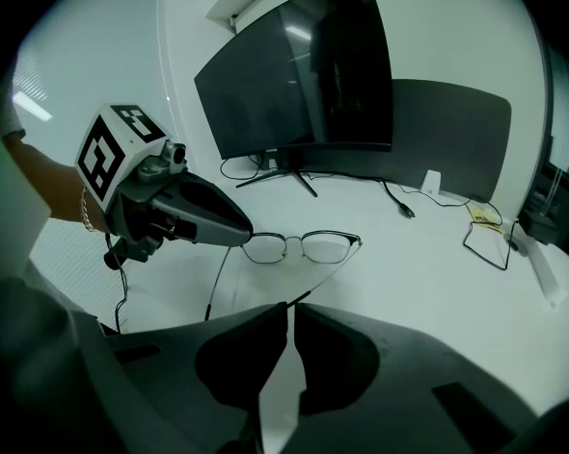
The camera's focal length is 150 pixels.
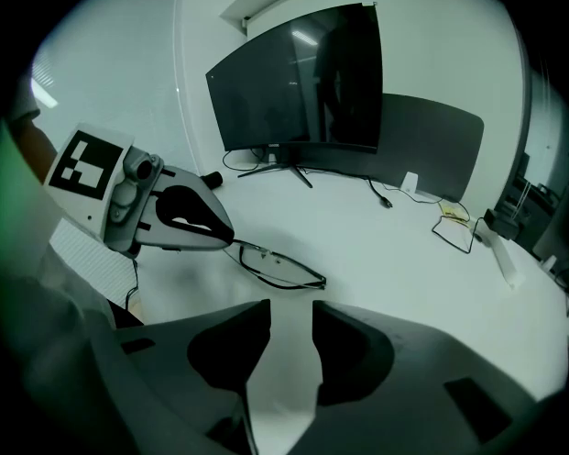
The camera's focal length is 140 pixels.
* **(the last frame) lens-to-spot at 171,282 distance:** 177 millimetres
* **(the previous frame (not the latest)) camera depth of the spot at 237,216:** 170 millimetres
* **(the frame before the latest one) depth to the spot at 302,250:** 213 millimetres
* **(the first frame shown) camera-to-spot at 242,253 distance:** 234 millimetres
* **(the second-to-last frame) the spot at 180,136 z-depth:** 608 millimetres
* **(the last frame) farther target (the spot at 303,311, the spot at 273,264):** The spot at 273,264
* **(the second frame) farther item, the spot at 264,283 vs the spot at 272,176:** The spot at 272,176
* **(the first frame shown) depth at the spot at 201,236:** 134 millimetres
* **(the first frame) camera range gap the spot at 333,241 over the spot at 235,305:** 56 millimetres
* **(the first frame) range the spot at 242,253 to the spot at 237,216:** 87 millimetres
